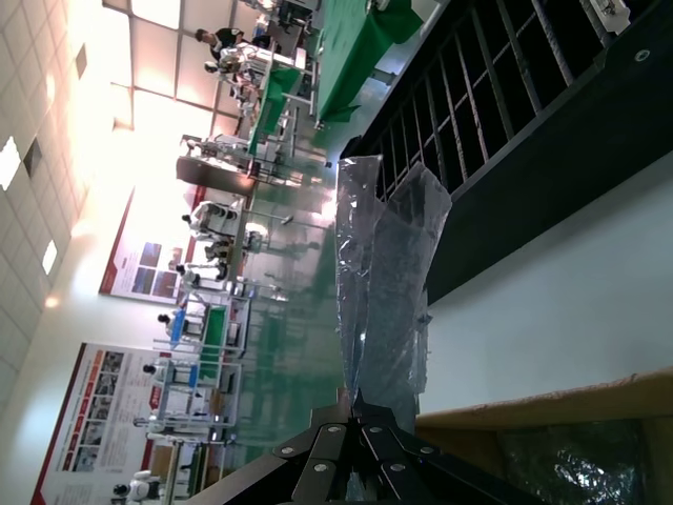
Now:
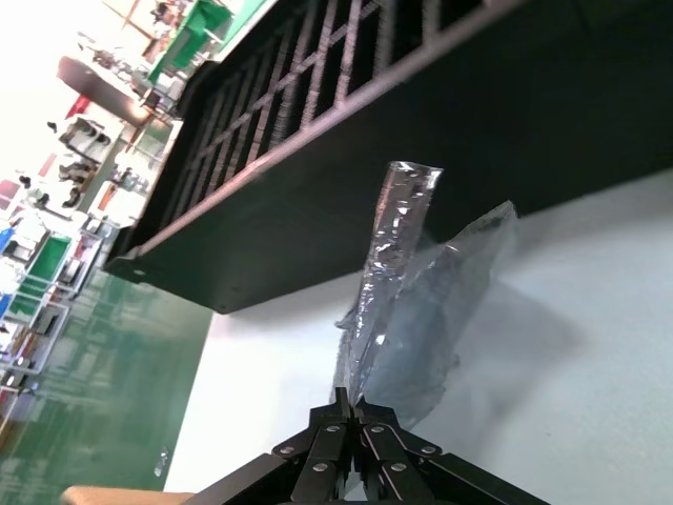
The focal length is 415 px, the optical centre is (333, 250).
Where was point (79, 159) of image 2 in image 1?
[217, 237]
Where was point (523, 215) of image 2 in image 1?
[628, 176]
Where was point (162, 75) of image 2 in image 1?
[258, 145]
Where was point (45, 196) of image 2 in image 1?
[197, 276]
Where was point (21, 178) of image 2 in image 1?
[177, 267]
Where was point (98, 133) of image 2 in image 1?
[226, 211]
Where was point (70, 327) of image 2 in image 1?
[246, 381]
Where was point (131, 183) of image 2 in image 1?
[257, 244]
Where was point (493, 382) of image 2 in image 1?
[641, 284]
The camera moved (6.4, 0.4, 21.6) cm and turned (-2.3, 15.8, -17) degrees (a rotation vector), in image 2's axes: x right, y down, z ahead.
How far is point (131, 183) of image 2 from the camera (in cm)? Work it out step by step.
In image 1: (257, 244)
Lens distortion: small
Without the rotation = (257, 244) rotated by (2.3, -15.8, 17) degrees = (139, 184)
Disparity in x = 139 - 131 = 8 px, too small to triangulate
Depth by eye ≈ 609.8 cm
